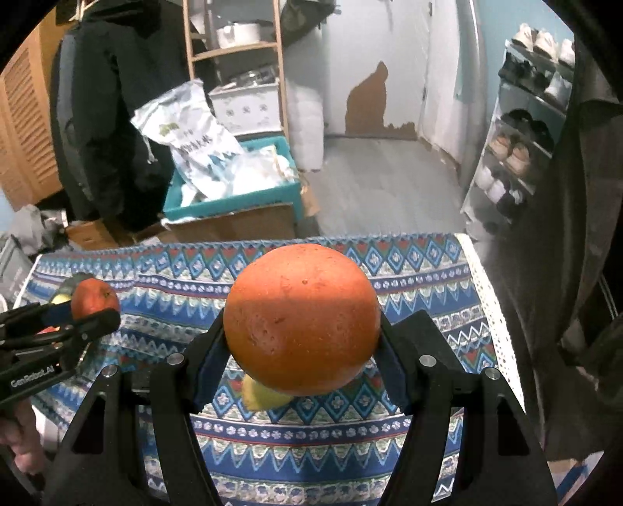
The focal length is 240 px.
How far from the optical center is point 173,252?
389 millimetres

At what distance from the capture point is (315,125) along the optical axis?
40.88 inches

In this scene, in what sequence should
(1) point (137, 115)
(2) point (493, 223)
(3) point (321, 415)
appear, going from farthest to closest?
(2) point (493, 223)
(1) point (137, 115)
(3) point (321, 415)

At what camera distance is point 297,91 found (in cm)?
89.6

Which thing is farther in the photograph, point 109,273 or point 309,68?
point 309,68

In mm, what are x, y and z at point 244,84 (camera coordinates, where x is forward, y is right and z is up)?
(679, -200, 589)

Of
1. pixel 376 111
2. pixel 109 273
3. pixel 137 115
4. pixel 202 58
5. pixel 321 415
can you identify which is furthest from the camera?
pixel 376 111

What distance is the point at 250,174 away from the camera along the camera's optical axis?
0.58 m

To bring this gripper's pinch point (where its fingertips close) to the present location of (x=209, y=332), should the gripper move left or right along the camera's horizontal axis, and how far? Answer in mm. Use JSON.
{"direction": "left", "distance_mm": 40}

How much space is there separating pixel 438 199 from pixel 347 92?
0.90m

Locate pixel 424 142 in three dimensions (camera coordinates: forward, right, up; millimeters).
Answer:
(1492, 920, 815)

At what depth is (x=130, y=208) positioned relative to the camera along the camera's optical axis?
0.66 meters

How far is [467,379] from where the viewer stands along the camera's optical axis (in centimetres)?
6.3

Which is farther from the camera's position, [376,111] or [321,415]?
[376,111]

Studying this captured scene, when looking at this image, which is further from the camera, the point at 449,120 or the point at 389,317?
the point at 449,120

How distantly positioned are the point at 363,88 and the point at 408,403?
5.583 feet

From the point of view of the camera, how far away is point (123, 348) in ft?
0.88

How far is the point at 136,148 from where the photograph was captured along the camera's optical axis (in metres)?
0.56

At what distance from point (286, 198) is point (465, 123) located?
1.36 meters

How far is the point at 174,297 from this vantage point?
1.124 ft

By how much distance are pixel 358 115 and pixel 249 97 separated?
109.0 cm

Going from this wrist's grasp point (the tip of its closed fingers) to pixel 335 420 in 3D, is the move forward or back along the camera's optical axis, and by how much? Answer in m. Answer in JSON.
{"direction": "forward", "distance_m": 0.107}

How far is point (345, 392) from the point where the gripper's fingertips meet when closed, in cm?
20.0

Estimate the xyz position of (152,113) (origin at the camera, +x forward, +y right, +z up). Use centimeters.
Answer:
(44.5, -37.4, 34.7)

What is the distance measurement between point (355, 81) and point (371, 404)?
65.03 inches

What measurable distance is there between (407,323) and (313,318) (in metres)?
0.28

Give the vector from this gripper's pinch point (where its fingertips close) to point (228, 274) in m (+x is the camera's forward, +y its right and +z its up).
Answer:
(0.242, -0.117, 0.000)
